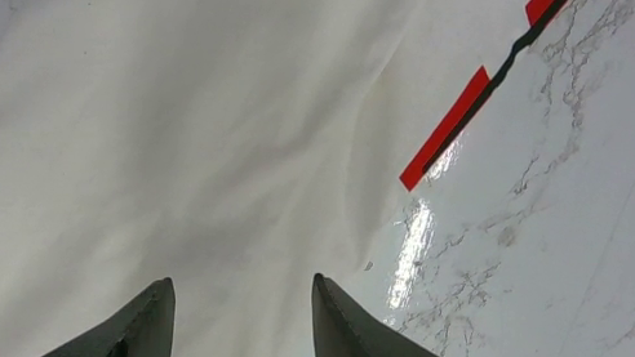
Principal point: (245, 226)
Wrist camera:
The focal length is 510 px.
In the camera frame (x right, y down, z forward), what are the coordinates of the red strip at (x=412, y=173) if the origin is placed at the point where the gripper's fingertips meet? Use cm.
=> 9.2, -4.7, 12.4
